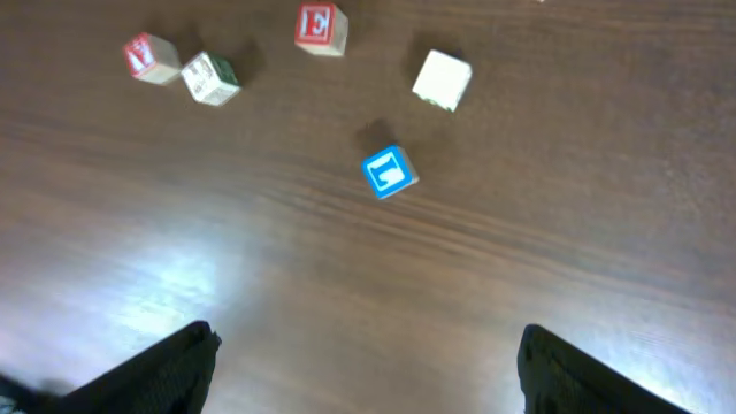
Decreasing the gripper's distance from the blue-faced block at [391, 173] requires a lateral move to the right.
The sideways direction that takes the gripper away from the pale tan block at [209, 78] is right.
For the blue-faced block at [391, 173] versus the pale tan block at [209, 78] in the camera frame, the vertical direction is down.
